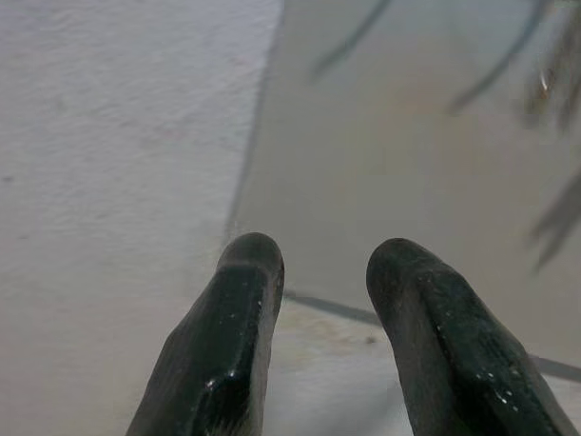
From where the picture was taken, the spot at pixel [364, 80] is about 17 cm away.
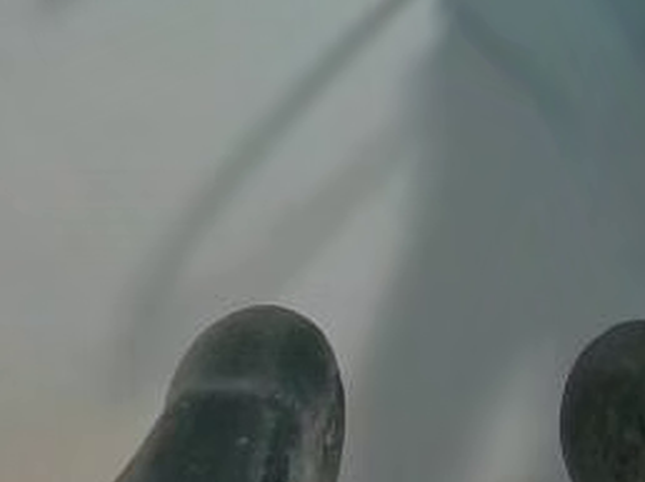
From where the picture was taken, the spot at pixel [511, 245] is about 20 cm away.
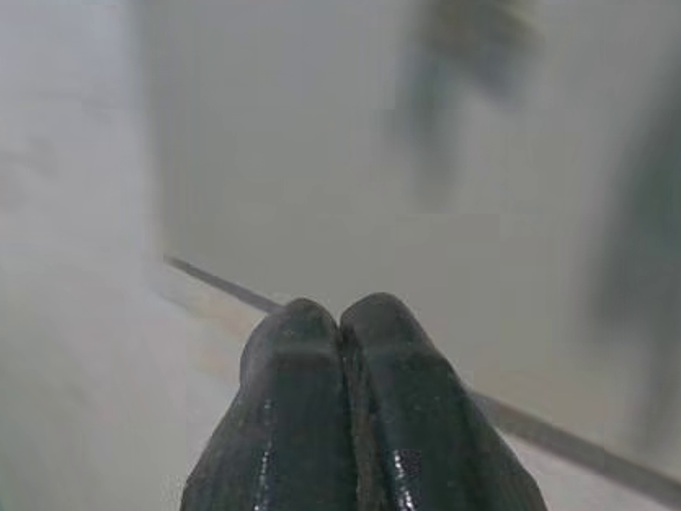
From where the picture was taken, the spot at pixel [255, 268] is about 23 cm away.
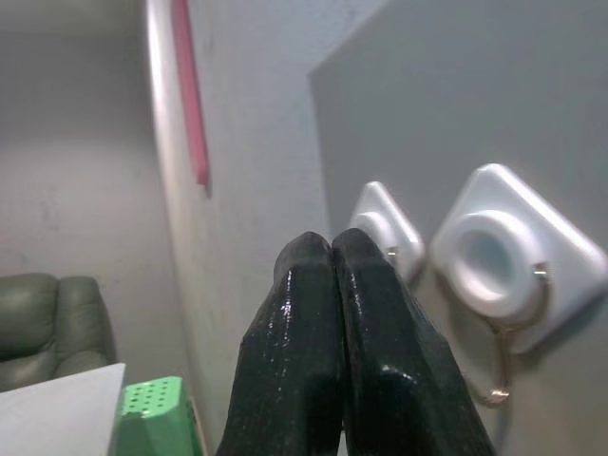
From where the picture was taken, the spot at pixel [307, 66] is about 21 cm away.
